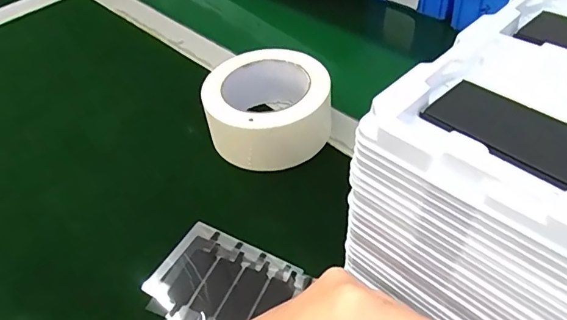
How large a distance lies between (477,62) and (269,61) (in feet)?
0.683

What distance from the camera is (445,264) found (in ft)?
0.725

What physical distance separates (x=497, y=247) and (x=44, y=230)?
331 millimetres

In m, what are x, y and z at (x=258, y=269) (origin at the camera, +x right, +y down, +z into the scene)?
(-0.018, 0.077, 0.321)

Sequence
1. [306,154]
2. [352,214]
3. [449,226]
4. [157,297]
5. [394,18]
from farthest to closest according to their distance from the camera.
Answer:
[394,18]
[306,154]
[157,297]
[352,214]
[449,226]

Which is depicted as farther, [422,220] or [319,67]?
[319,67]

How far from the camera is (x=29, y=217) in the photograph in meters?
0.376

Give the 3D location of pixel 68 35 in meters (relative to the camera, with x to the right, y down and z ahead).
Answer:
(-0.310, -0.180, 0.659)

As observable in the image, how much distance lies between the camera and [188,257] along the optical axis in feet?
1.090

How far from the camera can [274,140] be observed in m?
0.366

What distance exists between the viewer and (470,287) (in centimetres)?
21.8

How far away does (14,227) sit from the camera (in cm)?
36.9

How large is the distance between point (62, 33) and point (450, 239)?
0.639 meters

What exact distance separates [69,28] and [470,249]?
2.128ft

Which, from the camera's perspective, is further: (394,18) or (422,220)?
(394,18)

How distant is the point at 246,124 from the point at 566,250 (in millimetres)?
244

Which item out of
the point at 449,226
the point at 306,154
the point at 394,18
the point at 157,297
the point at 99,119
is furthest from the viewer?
the point at 394,18

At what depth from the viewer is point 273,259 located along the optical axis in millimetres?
326

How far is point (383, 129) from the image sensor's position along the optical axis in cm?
20.5

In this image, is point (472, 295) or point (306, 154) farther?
point (306, 154)

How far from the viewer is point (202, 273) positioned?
323 millimetres

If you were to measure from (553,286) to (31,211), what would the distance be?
0.374 meters

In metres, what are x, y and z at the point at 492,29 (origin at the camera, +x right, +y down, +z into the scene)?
(0.119, -0.075, 0.260)
